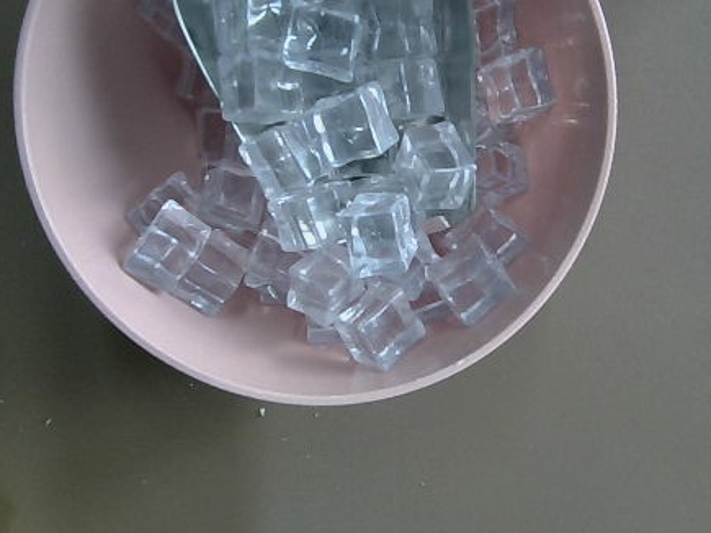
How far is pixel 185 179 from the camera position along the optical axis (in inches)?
12.35

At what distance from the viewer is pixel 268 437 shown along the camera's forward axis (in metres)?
0.36

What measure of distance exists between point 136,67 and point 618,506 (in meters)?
0.30

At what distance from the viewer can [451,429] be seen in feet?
1.19

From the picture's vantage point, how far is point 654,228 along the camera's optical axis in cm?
35.1

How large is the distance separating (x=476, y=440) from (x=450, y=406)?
21 mm

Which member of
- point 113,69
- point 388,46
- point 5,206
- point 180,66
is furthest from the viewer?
point 5,206

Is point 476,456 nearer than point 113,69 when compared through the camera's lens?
No

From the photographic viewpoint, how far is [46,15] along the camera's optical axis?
0.26 metres

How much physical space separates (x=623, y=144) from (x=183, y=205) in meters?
0.20

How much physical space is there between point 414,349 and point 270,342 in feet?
0.20

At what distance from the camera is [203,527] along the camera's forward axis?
36.8 centimetres

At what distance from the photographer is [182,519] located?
368mm

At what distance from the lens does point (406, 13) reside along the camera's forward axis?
10.17 inches

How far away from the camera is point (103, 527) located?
14.52 inches

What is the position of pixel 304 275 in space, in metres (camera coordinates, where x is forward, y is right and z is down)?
(0.281, -0.019, 0.003)

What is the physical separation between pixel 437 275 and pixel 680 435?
16.8cm

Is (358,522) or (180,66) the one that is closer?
(180,66)

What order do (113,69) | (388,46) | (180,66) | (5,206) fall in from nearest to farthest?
1. (388,46)
2. (113,69)
3. (180,66)
4. (5,206)

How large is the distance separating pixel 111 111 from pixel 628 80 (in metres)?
0.23

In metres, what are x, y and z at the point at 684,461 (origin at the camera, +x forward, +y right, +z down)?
(0.361, 0.161, 0.096)

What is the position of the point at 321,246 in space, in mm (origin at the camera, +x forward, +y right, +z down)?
(272, -12, -7)

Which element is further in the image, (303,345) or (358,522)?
(358,522)
